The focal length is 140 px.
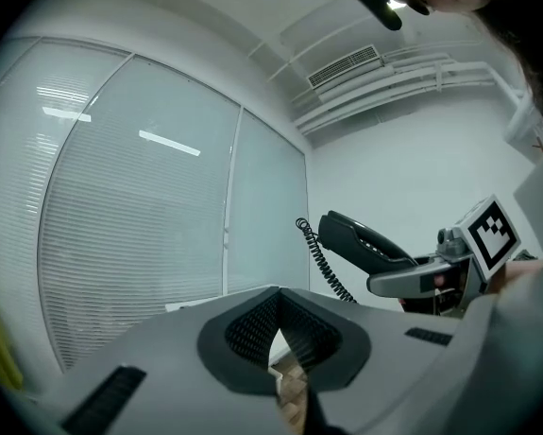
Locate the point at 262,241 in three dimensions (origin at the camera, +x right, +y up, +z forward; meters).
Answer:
(-0.074, -0.188, 1.099)

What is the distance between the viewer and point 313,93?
5.498ft

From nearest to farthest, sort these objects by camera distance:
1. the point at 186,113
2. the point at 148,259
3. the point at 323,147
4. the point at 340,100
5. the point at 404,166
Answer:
the point at 148,259 < the point at 186,113 < the point at 404,166 < the point at 340,100 < the point at 323,147

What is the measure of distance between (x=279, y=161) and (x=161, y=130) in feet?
3.425

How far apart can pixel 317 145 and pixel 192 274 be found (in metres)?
2.128

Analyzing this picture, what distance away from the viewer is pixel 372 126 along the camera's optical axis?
1415 mm

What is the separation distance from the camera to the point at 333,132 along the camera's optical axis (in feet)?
5.805

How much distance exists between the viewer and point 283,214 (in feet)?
4.365

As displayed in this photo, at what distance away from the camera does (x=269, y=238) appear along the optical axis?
116.0 centimetres

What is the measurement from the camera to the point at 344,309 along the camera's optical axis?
0.068 meters

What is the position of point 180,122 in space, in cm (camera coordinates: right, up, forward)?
(-58.0, 60.4, 73.3)

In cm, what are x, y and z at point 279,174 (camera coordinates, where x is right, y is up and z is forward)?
(8.2, 42.9, 138.5)

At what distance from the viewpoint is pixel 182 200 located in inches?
28.78

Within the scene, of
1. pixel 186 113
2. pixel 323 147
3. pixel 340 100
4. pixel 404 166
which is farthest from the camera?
pixel 323 147

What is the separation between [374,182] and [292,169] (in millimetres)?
921

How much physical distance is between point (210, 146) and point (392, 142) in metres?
1.888

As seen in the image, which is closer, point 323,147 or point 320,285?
point 320,285

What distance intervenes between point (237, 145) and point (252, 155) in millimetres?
158

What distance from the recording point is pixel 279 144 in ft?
4.820

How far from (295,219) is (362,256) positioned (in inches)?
50.87

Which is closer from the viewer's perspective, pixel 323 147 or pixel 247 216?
pixel 247 216

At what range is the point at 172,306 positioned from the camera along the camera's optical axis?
1.927 feet

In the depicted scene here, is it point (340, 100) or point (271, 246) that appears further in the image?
point (340, 100)
